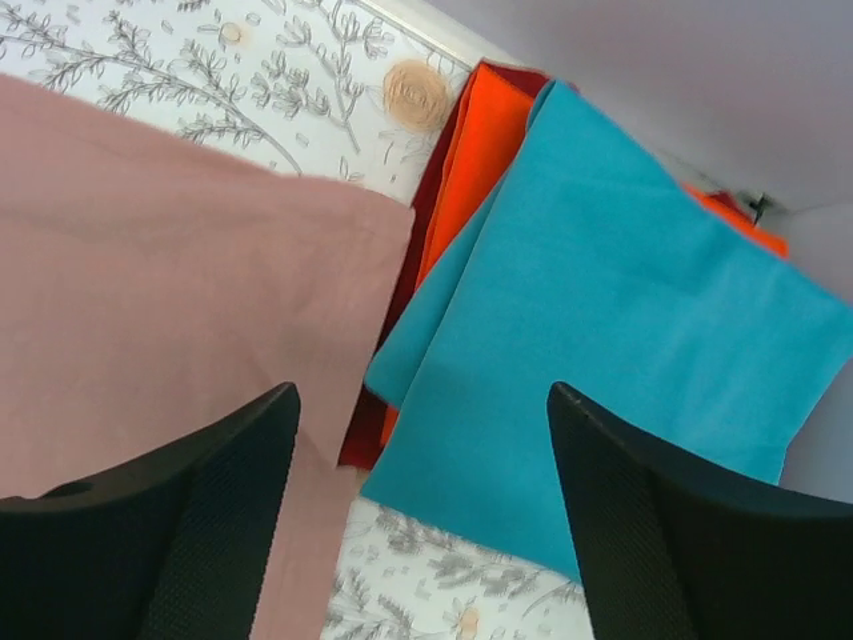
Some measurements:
If the camera were level and pointing due south, would the folded teal t-shirt seen at x=600, y=307 be toward the east or west?
A. east B. west
B

Would a person facing the camera need to reach to their right to get the folded teal t-shirt seen at x=600, y=307?
A. no B. yes
A

